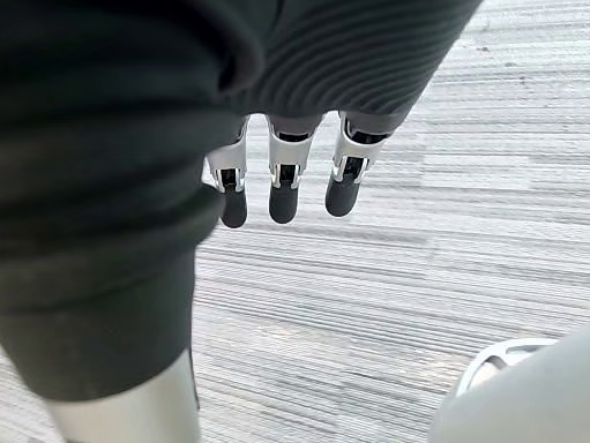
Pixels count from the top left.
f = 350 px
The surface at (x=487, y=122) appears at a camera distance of 72 centimeters.
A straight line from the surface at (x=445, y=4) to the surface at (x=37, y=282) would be 8 centimeters long.
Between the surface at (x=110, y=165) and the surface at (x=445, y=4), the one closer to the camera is the surface at (x=110, y=165).
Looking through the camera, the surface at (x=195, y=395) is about 8 centimeters away.
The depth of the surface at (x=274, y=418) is 54 centimeters.
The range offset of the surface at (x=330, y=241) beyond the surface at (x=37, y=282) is 62 centimeters.
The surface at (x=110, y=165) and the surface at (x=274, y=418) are 59 centimeters apart.
